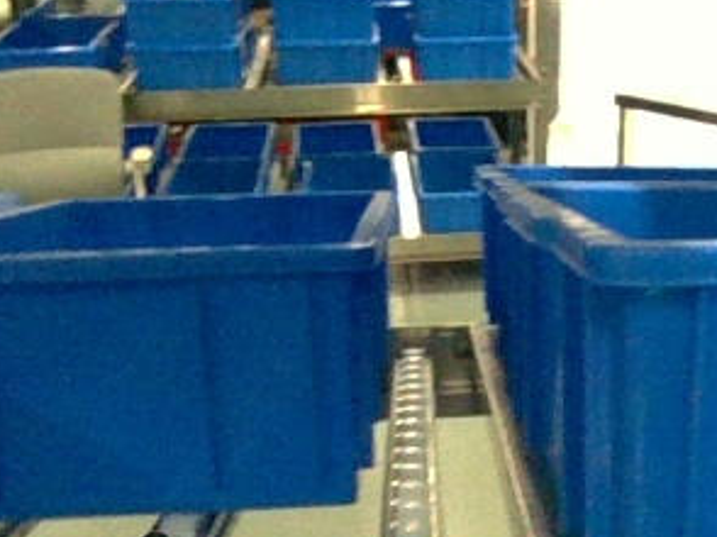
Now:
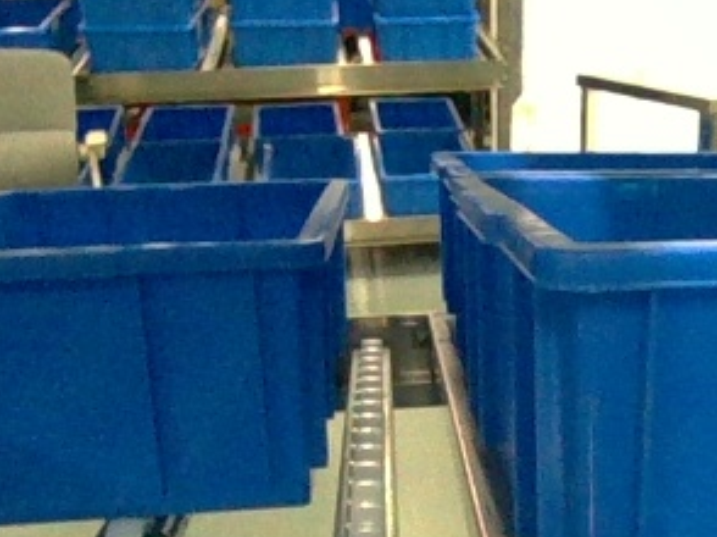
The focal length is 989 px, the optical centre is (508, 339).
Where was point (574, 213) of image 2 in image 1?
[623, 215]
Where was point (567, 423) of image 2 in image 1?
[616, 417]
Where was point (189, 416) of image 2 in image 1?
[241, 414]
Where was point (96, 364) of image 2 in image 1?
[154, 363]
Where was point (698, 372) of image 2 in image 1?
out of view
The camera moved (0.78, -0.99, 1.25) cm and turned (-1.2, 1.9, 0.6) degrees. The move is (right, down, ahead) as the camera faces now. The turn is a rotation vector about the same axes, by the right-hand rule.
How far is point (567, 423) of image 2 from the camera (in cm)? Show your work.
In image 1: (616, 417)
Lens distortion: small
With the camera's turn undone = (616, 417) rotated by (1.2, -1.9, -0.6) degrees = (583, 395)
Shift in y = 395 − 423 = -28 px
Pixels from centre = 395 − 339 = 56 px
Depth = (focal length × move down − pixels from centre × move ahead) / shift = (989 × (-0.99) − 56 × 1.25) / (-28) = (-979.11 − 70) / (-28) = -1049.11 / (-28) = 37.5 cm
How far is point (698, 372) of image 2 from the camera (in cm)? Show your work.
In image 1: out of view, so can't triangulate
Depth ≈ 36.4 cm
